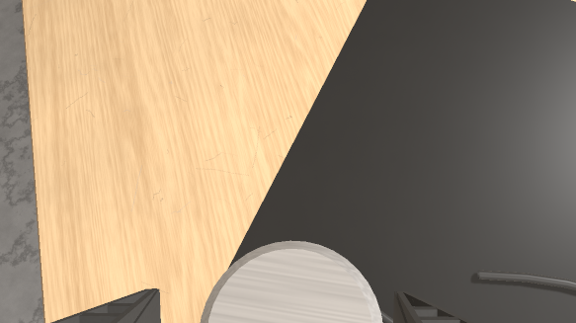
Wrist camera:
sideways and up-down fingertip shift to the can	Right 3 mm, down 20 mm.
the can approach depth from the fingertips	35 mm.
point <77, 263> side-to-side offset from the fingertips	Left 137 mm.
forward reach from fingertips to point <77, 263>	169 mm.
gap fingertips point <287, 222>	178 mm.
